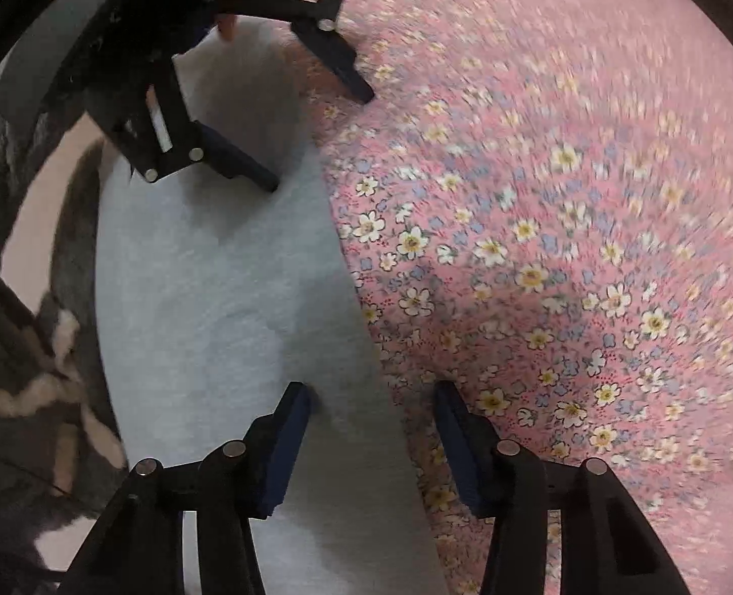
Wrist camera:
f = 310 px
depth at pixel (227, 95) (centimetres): 18
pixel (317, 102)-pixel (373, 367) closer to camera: pixel (373, 367)
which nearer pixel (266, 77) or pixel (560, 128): pixel (560, 128)
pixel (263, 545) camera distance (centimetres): 12
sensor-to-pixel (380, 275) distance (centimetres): 12
